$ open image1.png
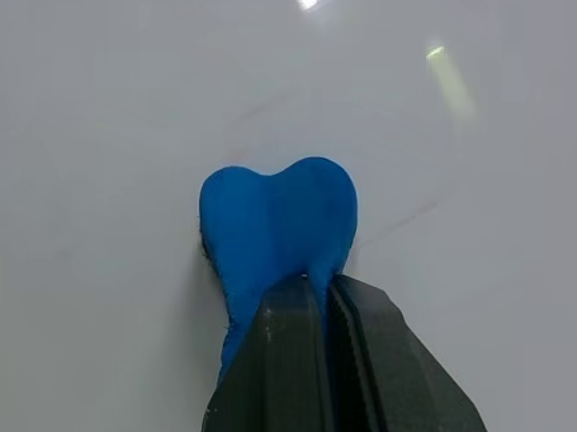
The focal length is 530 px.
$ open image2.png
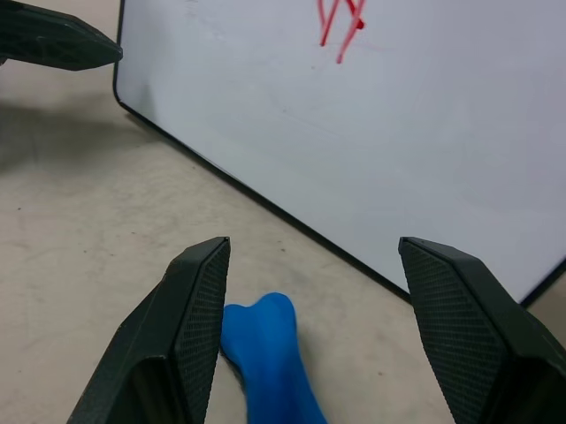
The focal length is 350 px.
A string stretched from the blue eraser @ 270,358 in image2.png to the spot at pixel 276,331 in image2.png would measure one centimetre.
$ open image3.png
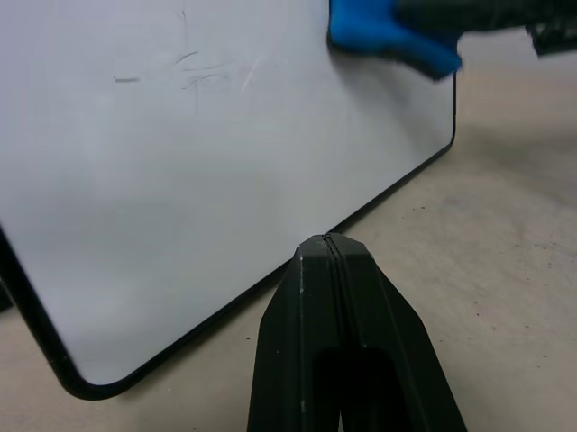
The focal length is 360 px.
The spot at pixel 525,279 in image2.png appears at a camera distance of fifteen centimetres.
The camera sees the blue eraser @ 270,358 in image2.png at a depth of fourteen centimetres.
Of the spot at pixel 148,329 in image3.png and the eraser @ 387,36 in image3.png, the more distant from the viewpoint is the eraser @ 387,36 in image3.png.
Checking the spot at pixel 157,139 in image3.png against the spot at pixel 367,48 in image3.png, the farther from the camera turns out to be the spot at pixel 367,48 in image3.png.
